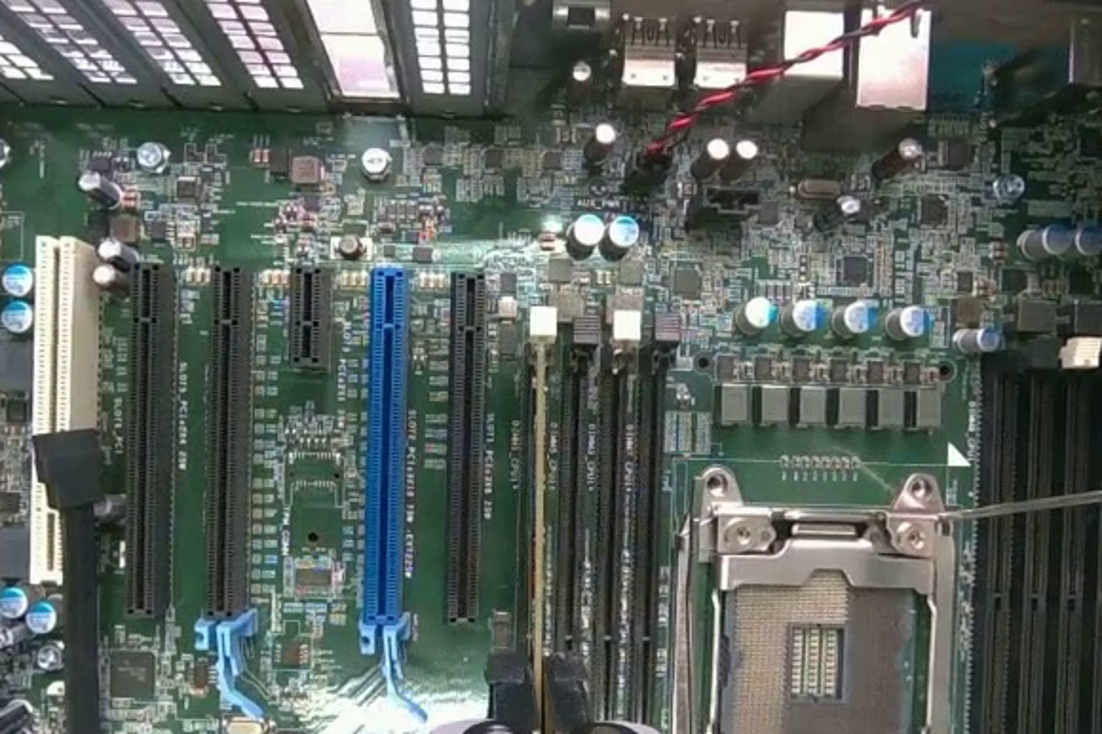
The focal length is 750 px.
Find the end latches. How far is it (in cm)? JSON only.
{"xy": [546, 322], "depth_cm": 18.0}
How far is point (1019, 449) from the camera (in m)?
0.201
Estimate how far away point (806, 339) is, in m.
0.200
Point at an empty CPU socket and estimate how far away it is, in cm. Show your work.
Position in the image: (821, 634)
Edges: (715, 623), (950, 632)
Size in pixels = √((950 - 715)² + (632 - 623)²) = 235 px
Physical size ≈ 6.5 cm
Distance from the camera = focal length · physical size / size in pixels = 750 · 6.5 / 235 = 20.7 cm
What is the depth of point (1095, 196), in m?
0.203
